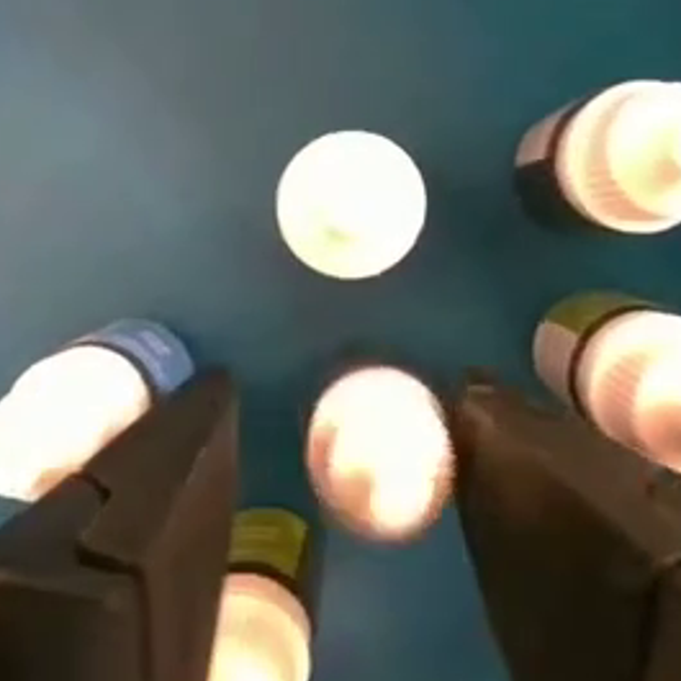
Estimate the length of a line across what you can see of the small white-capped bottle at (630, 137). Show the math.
Real size ~ 1.7 cm
Edges: (630, 83), (630, 232)
Size in pixels = 232 - 83 = 149 px
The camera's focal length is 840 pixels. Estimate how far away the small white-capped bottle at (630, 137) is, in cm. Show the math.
Depth = focal length * real size / size in pixels = 840 * 1.7 / 149 = 9.6 cm
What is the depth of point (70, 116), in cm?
13.9
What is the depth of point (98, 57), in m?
0.138
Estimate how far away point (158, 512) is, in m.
0.067
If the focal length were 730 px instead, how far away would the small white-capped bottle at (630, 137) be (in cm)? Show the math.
Depth = focal length * real size / size in pixels = 730 * 1.7 / 149 = 8.3 cm
